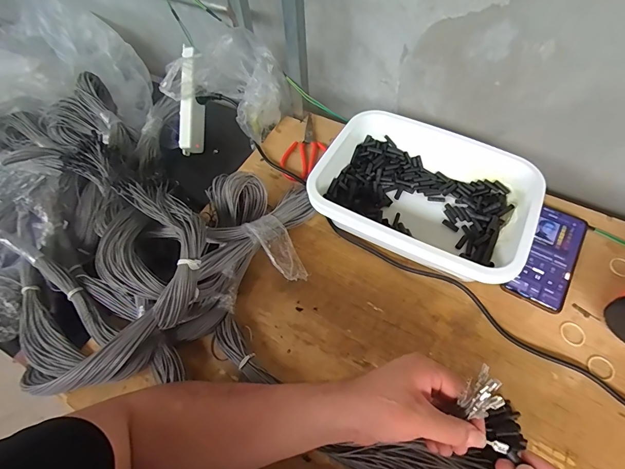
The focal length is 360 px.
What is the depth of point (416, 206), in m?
0.489
